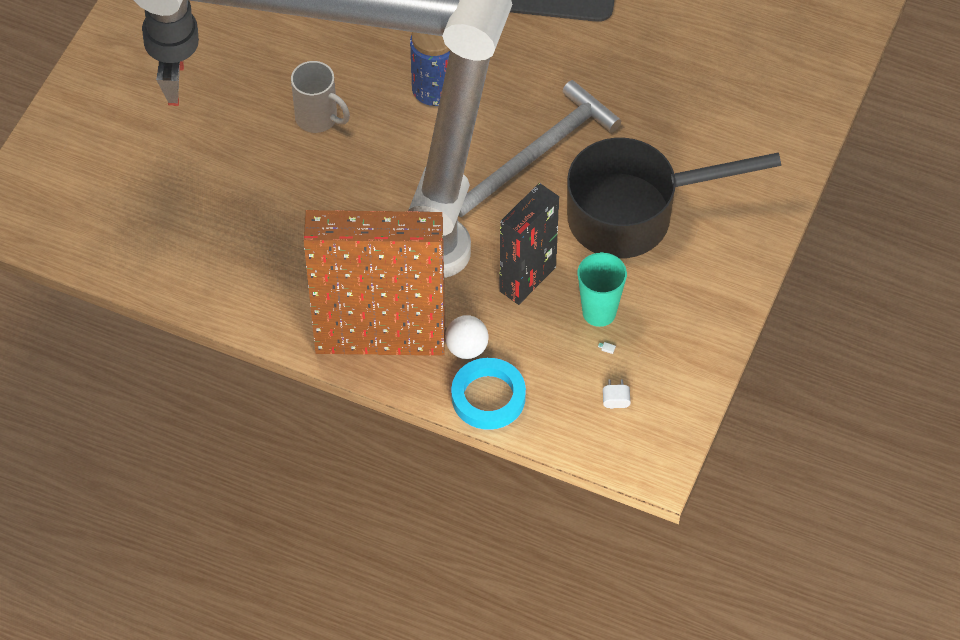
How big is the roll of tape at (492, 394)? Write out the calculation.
Physical size ≈ 11.1 cm
Opposite edges: (452, 394), (525, 394)
Size in pixels = 525 − 452 = 73 px
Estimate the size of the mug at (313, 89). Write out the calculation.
Physical size ≈ 11.4 cm
Opposite edges: (304, 63), (327, 129)
Size in pixels = √((327 − 304)² + (129 − 63)²) = 70 px
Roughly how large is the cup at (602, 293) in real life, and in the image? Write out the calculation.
Physical size ≈ 11.7 cm
Opposite edges: (602, 253), (602, 326)
Size in pixels = 326 − 253 = 73 px
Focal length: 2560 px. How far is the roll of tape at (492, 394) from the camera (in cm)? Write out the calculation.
Distance = focal length × physical size ÷ size in pixels = 2560 × 11.1 ÷ 73 = 389.3 cm
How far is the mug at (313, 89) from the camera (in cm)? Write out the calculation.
Distance = focal length × physical size ÷ size in pixels = 2560 × 11.4 ÷ 70 = 416.9 cm
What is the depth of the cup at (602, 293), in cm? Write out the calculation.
Distance = focal length × physical size ÷ size in pixels = 2560 × 11.7 ÷ 73 = 410.3 cm
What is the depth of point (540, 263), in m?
3.969
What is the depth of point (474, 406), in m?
3.902
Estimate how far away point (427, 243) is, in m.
3.686
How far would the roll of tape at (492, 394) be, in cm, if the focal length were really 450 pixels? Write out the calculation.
Distance = focal length × physical size ÷ size in pixels = 450 × 11.1 ÷ 73 = 68.4 cm
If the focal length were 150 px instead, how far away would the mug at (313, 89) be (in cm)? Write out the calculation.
Distance = focal length × physical size ÷ size in pixels = 150 × 11.4 ÷ 70 = 24.4 cm
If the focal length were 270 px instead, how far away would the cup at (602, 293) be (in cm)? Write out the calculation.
Distance = focal length × physical size ÷ size in pixels = 270 × 11.7 ÷ 73 = 43.3 cm
